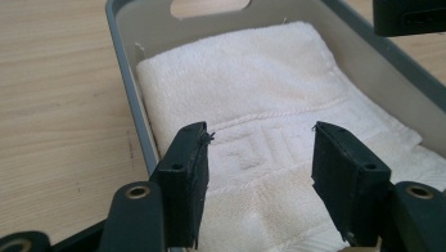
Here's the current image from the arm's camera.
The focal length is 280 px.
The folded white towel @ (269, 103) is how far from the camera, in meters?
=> 0.203 meters.
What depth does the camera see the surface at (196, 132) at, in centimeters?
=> 9.4 centimeters.
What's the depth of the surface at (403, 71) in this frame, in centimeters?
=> 20.0 centimeters.
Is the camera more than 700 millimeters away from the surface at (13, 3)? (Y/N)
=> N.
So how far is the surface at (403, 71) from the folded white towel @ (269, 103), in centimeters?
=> 10.2 centimeters.
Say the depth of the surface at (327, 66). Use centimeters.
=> 24.3 centimeters.
